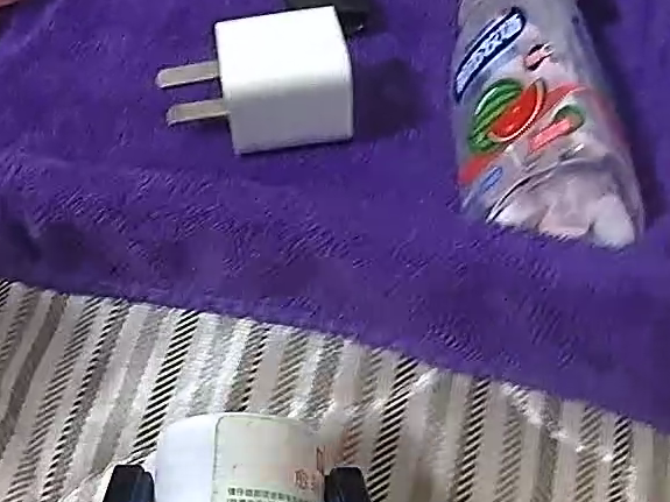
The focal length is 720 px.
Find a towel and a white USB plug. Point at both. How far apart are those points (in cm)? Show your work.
Towel: at (37, 167), depth ≈ 13.4 cm
White USB plug: at (283, 68), depth ≈ 15.0 cm
Offset across the image ≈ 5.5 cm
Depth offset = 15.0 - 13.4 = 1.6 cm
Distance = √(offset across the image² + depth offset²) = √(5.5² + 1.6²) = 5.7 cm
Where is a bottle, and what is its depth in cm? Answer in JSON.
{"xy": [543, 156], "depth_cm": 12.2}
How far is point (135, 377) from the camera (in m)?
0.150
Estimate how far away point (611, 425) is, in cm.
12.9
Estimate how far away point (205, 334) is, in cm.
15.3
